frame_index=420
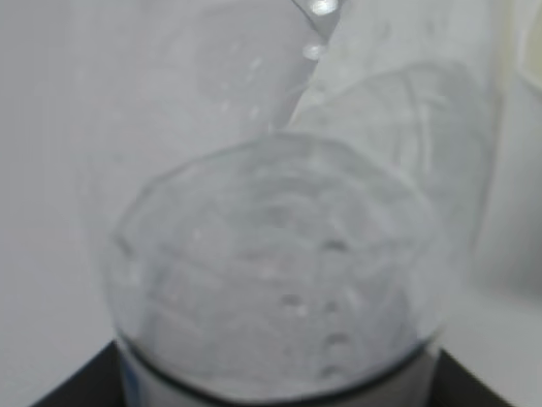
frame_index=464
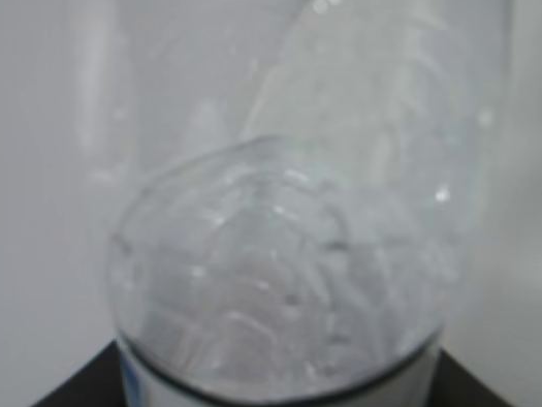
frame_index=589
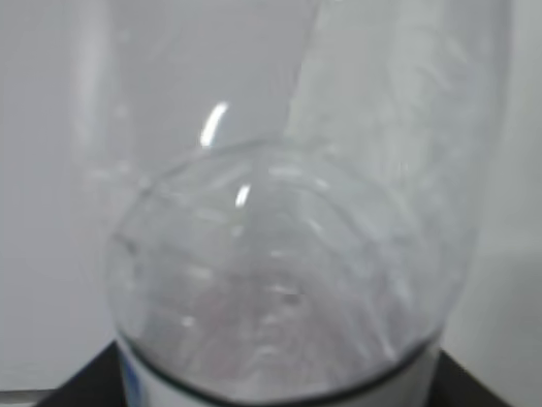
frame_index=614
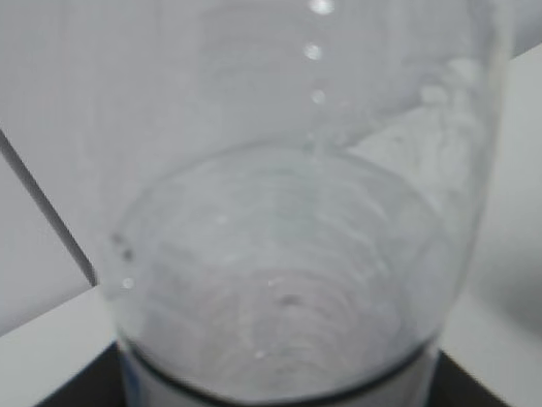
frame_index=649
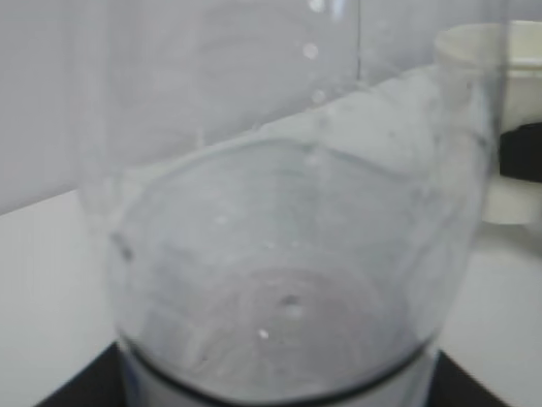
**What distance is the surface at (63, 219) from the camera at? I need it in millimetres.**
Approximately 336 millimetres.

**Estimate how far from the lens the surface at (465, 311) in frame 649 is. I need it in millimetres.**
Approximately 239 millimetres.

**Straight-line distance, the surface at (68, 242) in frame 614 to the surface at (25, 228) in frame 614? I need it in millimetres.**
Approximately 32 millimetres.

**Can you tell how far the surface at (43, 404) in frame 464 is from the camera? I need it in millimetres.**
Approximately 77 millimetres.

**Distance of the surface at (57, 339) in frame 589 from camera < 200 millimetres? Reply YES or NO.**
NO.

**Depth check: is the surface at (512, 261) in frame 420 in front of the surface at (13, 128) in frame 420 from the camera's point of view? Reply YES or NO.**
YES.

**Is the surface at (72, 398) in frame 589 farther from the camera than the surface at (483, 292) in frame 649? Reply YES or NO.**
NO.

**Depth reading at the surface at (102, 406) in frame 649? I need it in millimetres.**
Approximately 77 millimetres.

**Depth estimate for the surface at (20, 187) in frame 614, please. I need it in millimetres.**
Approximately 355 millimetres.

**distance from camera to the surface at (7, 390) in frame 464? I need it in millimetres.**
Approximately 308 millimetres.

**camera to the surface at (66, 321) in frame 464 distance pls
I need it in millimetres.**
Approximately 324 millimetres.

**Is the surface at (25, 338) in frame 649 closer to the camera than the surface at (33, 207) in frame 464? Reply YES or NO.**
YES.

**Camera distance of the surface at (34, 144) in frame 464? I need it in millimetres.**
Approximately 319 millimetres.

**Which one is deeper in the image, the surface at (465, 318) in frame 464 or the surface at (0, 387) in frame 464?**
The surface at (0, 387) in frame 464.

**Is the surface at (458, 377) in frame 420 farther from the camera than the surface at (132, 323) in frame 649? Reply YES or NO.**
NO.

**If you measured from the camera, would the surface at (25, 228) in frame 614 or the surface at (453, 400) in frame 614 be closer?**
The surface at (453, 400) in frame 614.

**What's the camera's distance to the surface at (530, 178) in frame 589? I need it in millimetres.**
Approximately 217 millimetres.

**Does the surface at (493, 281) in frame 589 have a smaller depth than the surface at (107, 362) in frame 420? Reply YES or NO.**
NO.

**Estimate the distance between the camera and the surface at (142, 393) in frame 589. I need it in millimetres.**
Approximately 93 millimetres.

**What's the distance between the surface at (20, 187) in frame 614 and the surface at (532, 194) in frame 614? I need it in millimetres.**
Approximately 337 millimetres.

